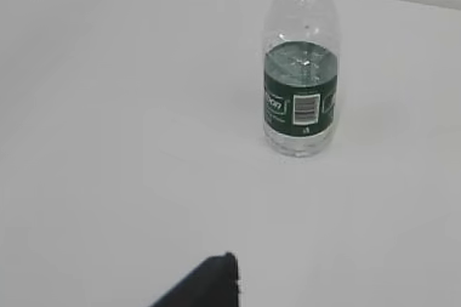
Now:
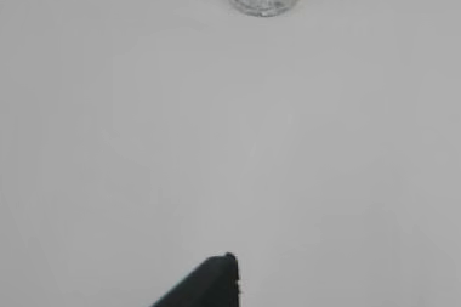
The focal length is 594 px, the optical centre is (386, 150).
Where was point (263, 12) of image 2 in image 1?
[297, 153]
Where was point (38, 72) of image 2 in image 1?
[81, 201]
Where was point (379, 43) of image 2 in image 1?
[404, 188]
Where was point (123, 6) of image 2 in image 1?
[168, 142]
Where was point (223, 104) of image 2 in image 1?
[252, 242]
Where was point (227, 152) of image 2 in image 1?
[251, 290]
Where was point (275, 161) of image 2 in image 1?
[298, 303]
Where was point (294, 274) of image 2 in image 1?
out of view
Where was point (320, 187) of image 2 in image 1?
out of view
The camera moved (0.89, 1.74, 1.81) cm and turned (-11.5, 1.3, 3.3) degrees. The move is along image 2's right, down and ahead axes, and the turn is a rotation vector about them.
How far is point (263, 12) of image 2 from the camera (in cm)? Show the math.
In image 1: (297, 153)
Lens distortion: small
With the camera's turn undone = (297, 153) rotated by (11.5, -1.3, -3.3) degrees = (278, 38)
Shift in y = 38 - 12 = 26 px
Pixels from centre = 38 - 150 = -112 px
Depth = (focal length * move down - pixels from centre * move ahead) / shift = (594 * 1.74 - (-112) * 1.81) / 26 = (1033.56 - (-202.72)) / 26 = 1236.28 / 26 = 47.5 cm
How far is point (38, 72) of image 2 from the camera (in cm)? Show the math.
In image 1: (81, 201)
Lens distortion: small
With the camera's turn undone = (81, 201) rotated by (11.5, -1.3, -3.3) degrees = (64, 99)
Shift in y = 99 - 72 = 27 px
Pixels from centre = 99 - 150 = -51 px
Depth = (focal length * move down - pixels from centre * move ahead) / shift = (594 * 1.74 - (-51) * 1.81) / 27 = (1033.56 - (-92.31)) / 27 = 1125.87 / 27 = 41.7 cm
